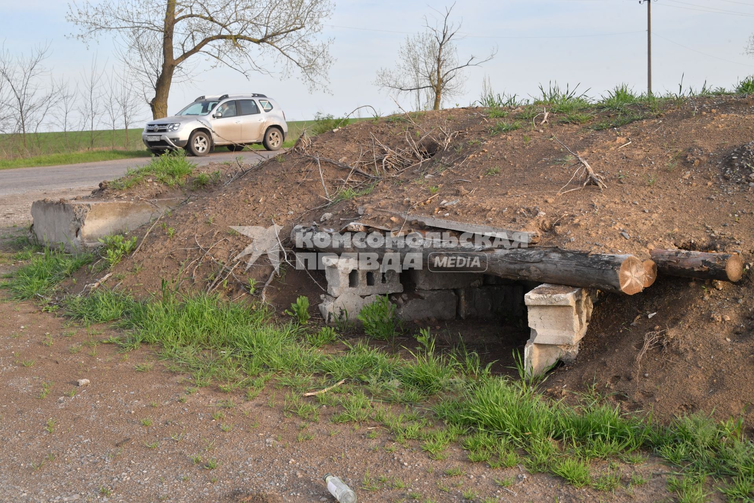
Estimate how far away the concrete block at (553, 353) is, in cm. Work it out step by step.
Edges: (524, 356), (576, 356)
Actual size ≈ 36.1 cm
Size in the image = 576 - 524 = 52 px
Focal length ≈ 590 px
Depth = focal length × actual size / size in the image = 590 × 36.1 / 52 = 409.6 cm
